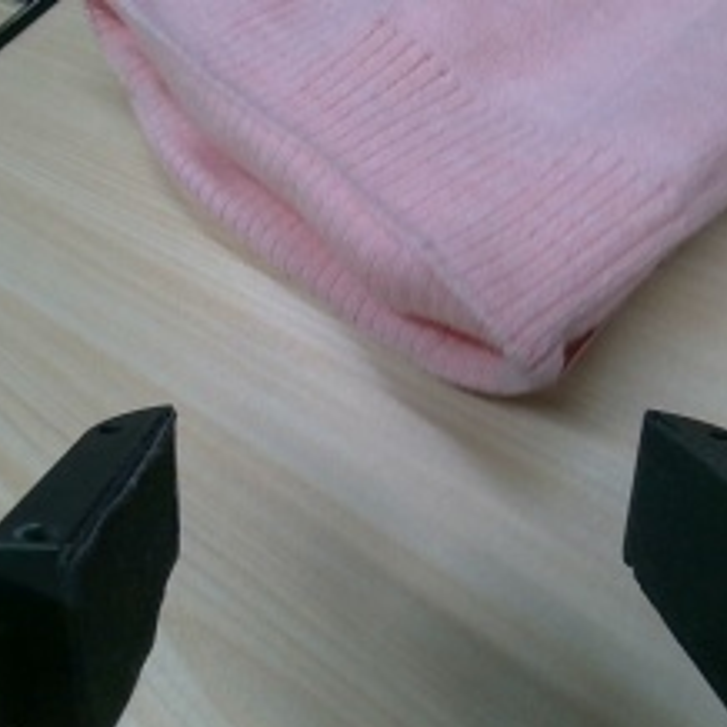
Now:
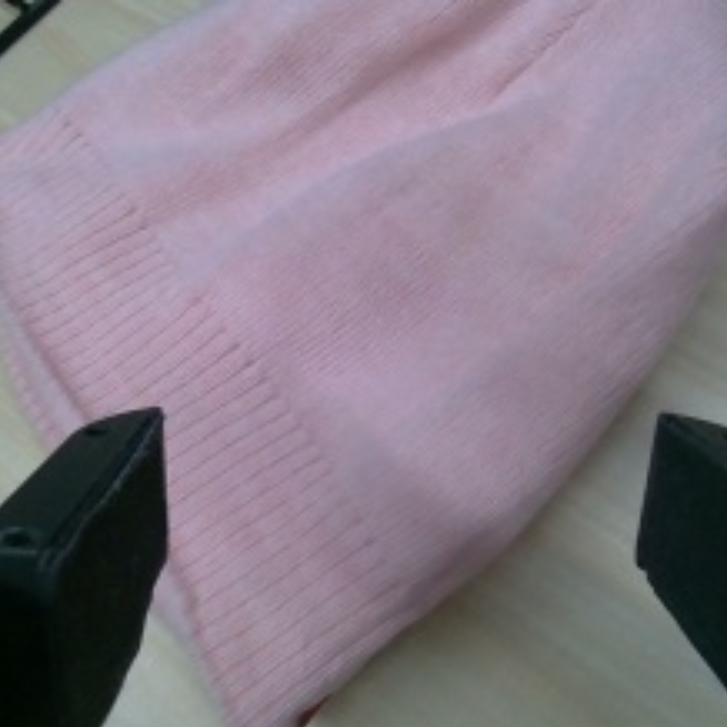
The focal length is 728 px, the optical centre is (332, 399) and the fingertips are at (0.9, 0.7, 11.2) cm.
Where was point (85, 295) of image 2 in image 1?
[259, 42]
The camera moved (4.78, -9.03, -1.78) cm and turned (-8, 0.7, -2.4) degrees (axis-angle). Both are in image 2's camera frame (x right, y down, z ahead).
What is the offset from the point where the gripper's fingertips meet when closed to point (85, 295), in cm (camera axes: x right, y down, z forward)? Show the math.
Same point in image 1: (259, 42)
Lens distortion: small
Corrected for the turn = (259, 42) rotated by (8, -0.7, 2.4) degrees = (262, -98)
Parallax in y = -98 − 295 = -393 px
Pixels from centre = -98 − 399 = -497 px
Depth = (focal length × move down − pixels from centre × move ahead) / parallax = (728 × (-9.03) − (-497) × (-1.78)) / (-393) = (-6573.84 − 884.66) / (-393) = -7458.5 / (-393) = 19.0 cm
Right of the camera = (x − centre x) × depth / focal length = (85 − 332) × 19.0 / 728 = -6.4 cm
Down from the camera = (y − centre y) × depth / focal length = (295 − 399) × 19.0 / 728 = -2.7 cm
Offset = (right, down, depth) − fingertips = (-6.4, -2.7, 19.0) − (0.9, 0.7, 11.2) = (-7.3, -3.4, 7.8) cm
Between the fingers? no
